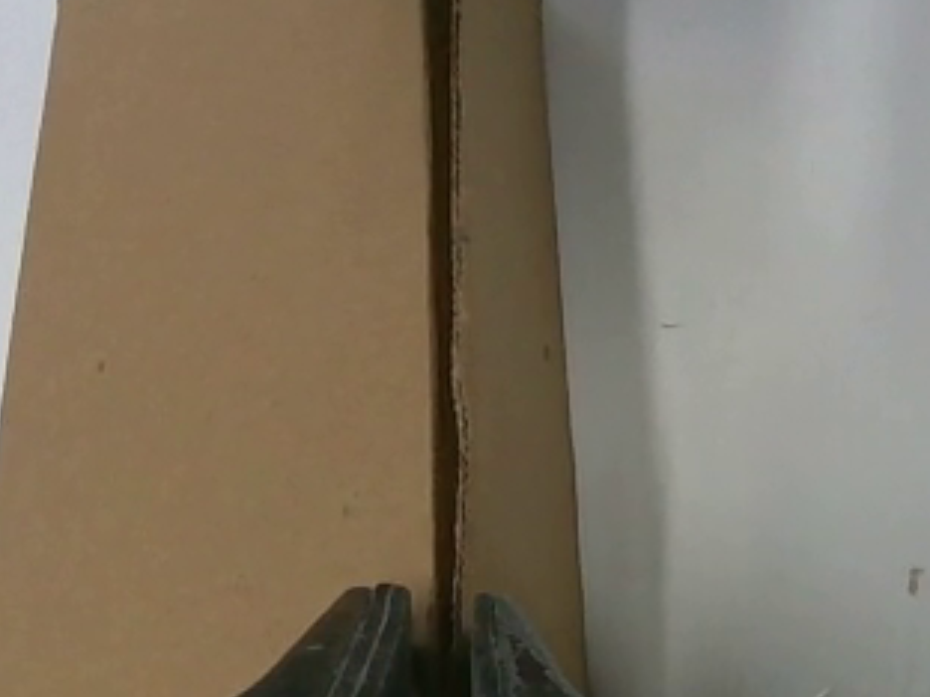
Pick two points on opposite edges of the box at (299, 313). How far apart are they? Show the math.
Real span ≈ 10.2 cm
Edges: (16, 309), (559, 317)
Span in pixels = √((559 - 16)² + (317 - 309)²) = 543 px
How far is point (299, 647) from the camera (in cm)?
11.8
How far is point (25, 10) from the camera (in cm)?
36.6
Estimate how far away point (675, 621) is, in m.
0.188
